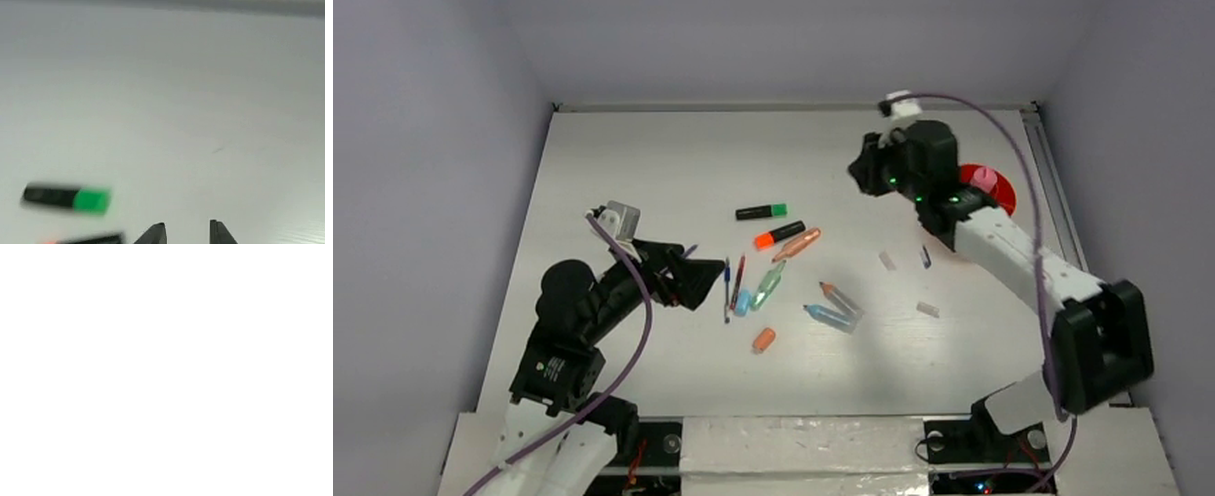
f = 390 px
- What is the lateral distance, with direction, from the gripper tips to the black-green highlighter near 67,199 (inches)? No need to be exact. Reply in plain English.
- I need to move sideways to line up with the black-green highlighter near 67,199, and the move is 5 inches to the left.
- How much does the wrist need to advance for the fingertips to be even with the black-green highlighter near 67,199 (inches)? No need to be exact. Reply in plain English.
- Only counting the approach direction, the black-green highlighter near 67,199 is forward of the fingertip plane by 7 inches.
